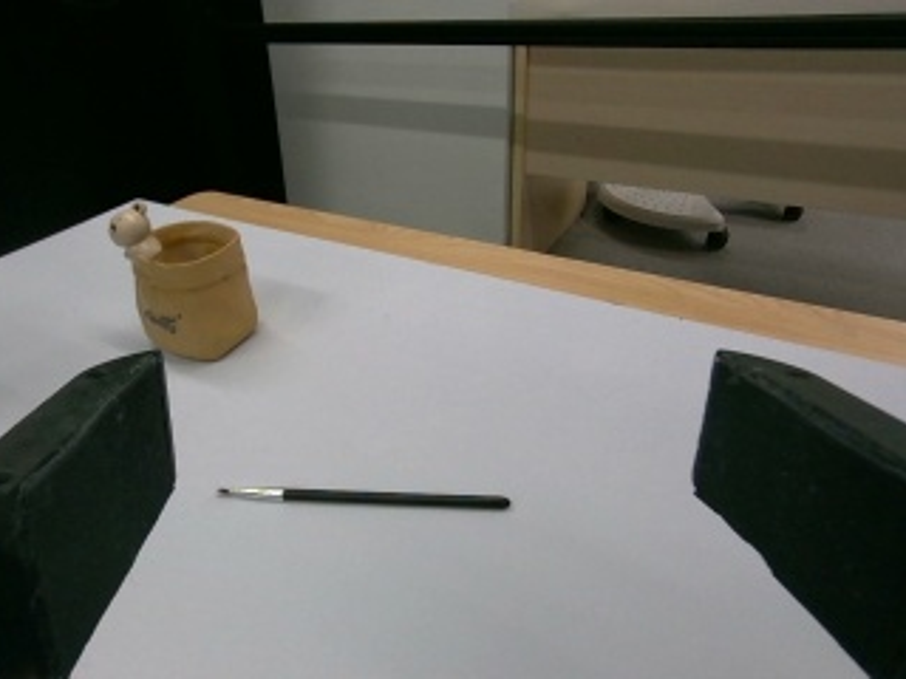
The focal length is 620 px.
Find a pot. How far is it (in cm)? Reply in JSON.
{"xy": [191, 287], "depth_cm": 39.8}
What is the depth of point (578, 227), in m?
2.02
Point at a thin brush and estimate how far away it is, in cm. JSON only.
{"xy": [363, 499], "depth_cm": 30.9}
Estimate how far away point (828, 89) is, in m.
1.14
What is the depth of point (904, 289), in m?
1.54
